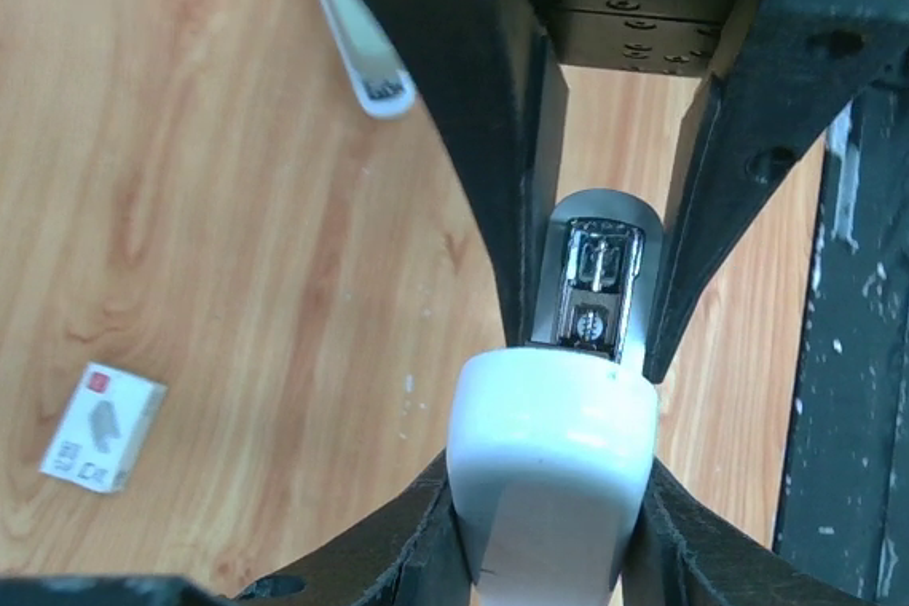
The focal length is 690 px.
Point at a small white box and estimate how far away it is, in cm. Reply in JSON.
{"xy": [117, 399], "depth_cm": 31.4}
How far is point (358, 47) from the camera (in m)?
0.318
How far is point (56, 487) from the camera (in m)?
0.321
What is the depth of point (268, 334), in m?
0.346
